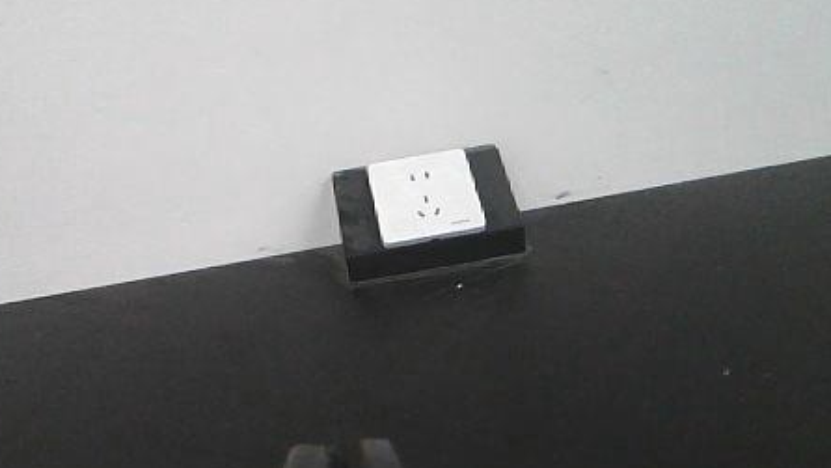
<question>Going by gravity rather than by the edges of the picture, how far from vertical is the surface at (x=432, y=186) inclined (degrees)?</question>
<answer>61 deg</answer>
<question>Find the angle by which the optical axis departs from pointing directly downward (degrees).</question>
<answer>67 deg</answer>
